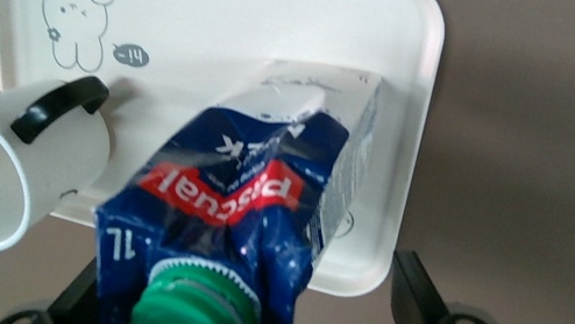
> From the camera's point of view, which way should the gripper move to reach the cup seen at (33, 166), left or right?
A) right
B) left
B
> A vertical line starts at the photo's centre and slides sideways. To cross the white rabbit tray seen at (178, 19) before reaching a side edge, which way should it slide, left or right?
A) right
B) left
B
